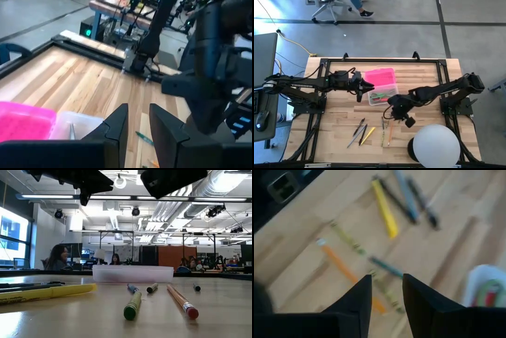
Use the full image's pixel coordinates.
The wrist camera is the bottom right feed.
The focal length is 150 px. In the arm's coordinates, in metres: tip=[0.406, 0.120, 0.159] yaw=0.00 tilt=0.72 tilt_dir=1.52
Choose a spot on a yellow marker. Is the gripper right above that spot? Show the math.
Yellow marker: pixel (384, 208)
Where the gripper would land: (373, 298)
Gap right in the image ≈ 0.019 m
Gap up in the image ≈ 0.169 m
Image right, in the arm's axes = (cos(yaw), sin(yaw)) = (cos(0.00), sin(0.00)) = (1.000, 0.000)
Image up, in the arm's axes = (-sin(yaw), cos(yaw)) = (0.000, 1.000)
Move = gap right × image right + gap up × image up = 0.019 × (1.000, 0.000) + 0.169 × (0.000, 1.000) = (0.019, 0.169) m
New position = tip + move = (0.406, 0.120) + (0.019, 0.169) = (0.425, 0.289) m
Length of the move = √(0.019² + 0.169²) = 0.170 m
Lined up (within 0.02 m)? 0.170 ≥ 0.02, so no
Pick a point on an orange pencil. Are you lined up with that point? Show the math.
Orange pencil: pixel (344, 271)
Where the gripper would land: (373, 298)
Gap right in the image ≈ -0.050 m
Gap up in the image ≈ 0.046 m
Image right, in the arm's axes = (cos(yaw), sin(yaw)) = (cos(0.00), sin(0.00)) = (1.000, 0.000)
Image up, in the arm's axes = (-sin(yaw), cos(yaw)) = (0.000, 1.000)
Move = gap right × image right + gap up × image up = -0.050 × (1.000, 0.000) + 0.046 × (0.000, 1.000) = (-0.050, 0.046) m
New position = tip + move = (0.406, 0.120) + (-0.050, 0.046) = (0.356, 0.166) m
Length of the move = √((-0.050)² + 0.046²) = 0.068 m
Lined up (within 0.02 m)? 0.068 ≥ 0.02, so no
